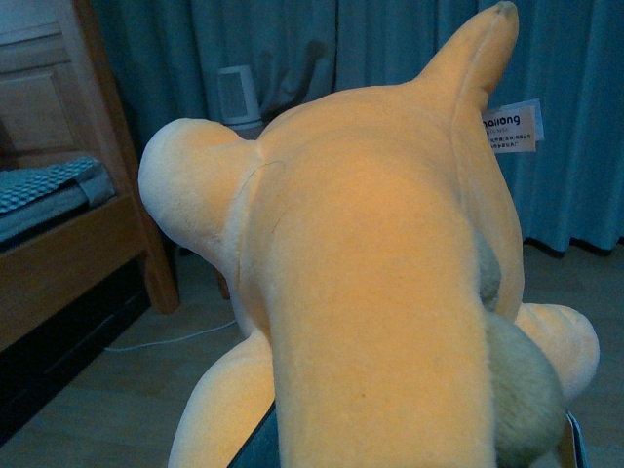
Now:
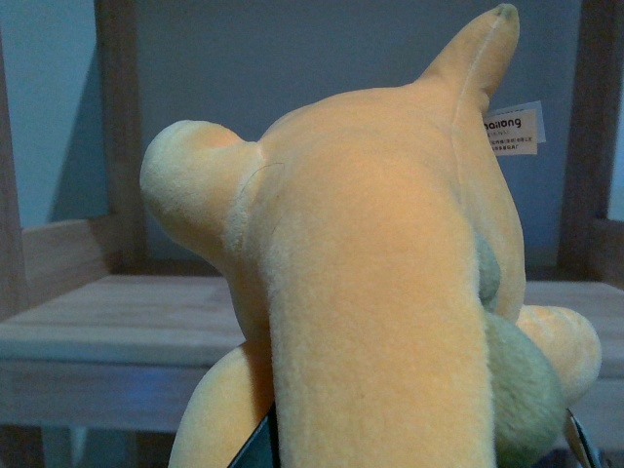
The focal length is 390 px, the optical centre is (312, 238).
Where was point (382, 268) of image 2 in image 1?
moved
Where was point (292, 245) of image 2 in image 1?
moved
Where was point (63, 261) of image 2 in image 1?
out of view
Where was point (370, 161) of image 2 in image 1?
moved
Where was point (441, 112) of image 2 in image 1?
moved
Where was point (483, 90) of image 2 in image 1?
moved
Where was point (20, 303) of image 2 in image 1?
out of view
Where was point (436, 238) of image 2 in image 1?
moved
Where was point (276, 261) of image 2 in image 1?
moved
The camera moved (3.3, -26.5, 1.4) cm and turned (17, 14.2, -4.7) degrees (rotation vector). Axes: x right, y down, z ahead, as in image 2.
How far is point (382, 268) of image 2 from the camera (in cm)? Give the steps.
Same point in image 1: it moved, so can't triangulate
Depth ≈ 6.3 cm
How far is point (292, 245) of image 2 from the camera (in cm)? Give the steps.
Same point in image 1: it moved, so can't triangulate
Depth ≈ 7.3 cm
